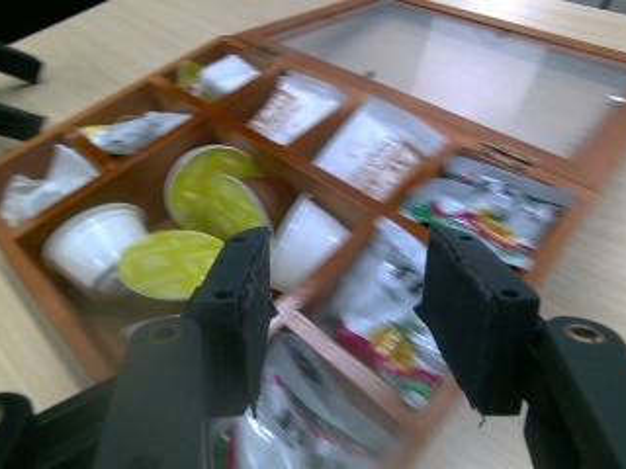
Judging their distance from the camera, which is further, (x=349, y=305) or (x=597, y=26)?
(x=597, y=26)

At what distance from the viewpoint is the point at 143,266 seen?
7.63 inches

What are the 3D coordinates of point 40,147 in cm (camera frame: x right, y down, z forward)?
(-16.1, -5.1, 24.9)

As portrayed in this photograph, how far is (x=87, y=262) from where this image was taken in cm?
20.2

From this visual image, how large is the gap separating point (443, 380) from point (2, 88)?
1.491 feet

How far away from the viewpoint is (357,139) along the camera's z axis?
0.23 metres

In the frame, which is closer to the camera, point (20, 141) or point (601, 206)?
point (601, 206)

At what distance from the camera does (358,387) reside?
0.14 m

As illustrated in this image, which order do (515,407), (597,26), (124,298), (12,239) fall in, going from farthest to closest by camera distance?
(597,26) → (124,298) → (12,239) → (515,407)

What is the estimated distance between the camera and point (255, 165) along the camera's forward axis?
240 mm

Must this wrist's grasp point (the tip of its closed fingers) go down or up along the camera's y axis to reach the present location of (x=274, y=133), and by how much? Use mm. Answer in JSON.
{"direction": "up", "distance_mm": 67}

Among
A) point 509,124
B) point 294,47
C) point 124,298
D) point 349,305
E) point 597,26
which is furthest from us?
point 597,26

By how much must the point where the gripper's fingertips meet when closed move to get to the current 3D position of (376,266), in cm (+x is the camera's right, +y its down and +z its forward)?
(1.9, 0.7, 7.0)

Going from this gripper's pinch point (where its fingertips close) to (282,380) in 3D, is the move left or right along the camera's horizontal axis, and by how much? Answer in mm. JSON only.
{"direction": "left", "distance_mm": 20}

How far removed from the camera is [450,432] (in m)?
0.18

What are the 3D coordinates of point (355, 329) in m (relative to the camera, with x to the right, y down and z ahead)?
(0.017, 0.038, 0.171)

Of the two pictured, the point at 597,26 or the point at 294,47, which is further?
the point at 597,26

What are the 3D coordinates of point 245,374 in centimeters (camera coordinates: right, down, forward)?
(-1.2, 2.5, 7.7)

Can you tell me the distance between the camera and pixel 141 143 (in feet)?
0.80

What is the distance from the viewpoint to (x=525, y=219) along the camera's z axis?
19.2 cm

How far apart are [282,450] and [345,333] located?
0.162 ft

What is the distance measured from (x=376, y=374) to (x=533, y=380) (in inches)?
3.42

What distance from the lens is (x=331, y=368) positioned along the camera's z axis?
15.2cm

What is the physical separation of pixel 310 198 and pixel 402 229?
1.99 inches

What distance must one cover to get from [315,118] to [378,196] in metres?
0.07

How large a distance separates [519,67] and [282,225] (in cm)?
24.3

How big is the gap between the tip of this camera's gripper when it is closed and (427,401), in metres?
0.06
